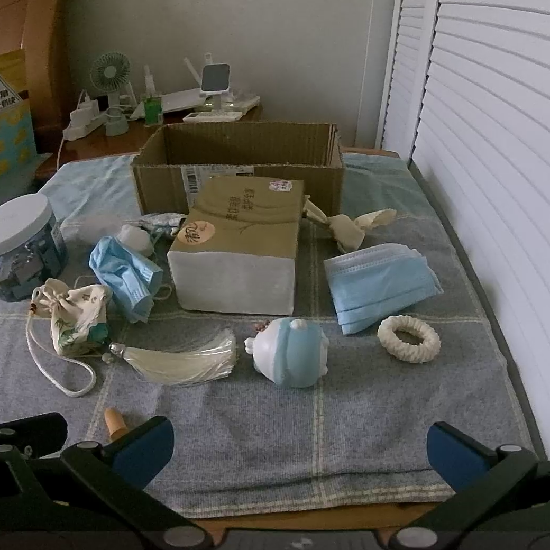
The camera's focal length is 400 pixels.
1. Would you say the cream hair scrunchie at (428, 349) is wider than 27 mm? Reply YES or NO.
YES.
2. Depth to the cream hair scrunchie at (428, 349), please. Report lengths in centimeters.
~27.7 cm.
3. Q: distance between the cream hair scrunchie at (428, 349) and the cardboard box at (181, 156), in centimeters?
~40.3 cm.
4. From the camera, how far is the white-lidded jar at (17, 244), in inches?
~11.0 in.
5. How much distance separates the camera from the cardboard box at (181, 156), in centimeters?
~46.8 cm.
